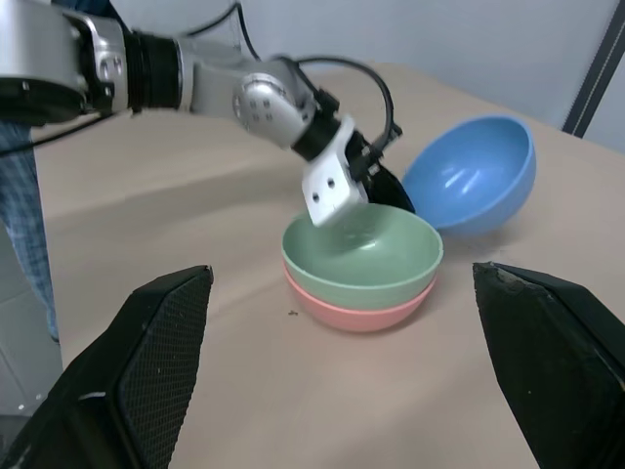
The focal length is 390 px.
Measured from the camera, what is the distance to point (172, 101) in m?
0.30

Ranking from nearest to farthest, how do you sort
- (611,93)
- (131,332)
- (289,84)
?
(131,332) → (289,84) → (611,93)

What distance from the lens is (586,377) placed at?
0.06 meters

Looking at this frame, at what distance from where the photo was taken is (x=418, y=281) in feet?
0.89

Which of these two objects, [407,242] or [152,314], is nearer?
[152,314]

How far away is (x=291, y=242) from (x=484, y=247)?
21.8 cm

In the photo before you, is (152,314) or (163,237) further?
(163,237)

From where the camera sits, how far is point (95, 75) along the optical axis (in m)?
0.27

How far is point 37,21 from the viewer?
0.24m

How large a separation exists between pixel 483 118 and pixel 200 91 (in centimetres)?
26.8

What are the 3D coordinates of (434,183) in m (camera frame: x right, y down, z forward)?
(0.138, -0.051, 0.405)

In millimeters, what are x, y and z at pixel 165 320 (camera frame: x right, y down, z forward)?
(-26, 17, 71)

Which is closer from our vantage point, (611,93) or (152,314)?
(152,314)

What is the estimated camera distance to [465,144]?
0.39 m

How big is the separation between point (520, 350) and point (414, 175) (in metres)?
0.35

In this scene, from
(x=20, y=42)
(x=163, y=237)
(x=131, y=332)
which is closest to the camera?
(x=131, y=332)

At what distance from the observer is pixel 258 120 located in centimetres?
31.5

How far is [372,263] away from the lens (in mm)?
354

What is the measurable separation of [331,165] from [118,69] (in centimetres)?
16.9

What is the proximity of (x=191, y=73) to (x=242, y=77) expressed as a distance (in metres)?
0.04

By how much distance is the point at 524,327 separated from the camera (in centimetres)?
7.5

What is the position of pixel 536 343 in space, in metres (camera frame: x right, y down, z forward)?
(0.044, 0.021, 0.071)

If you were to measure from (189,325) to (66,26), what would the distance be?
26.6 cm
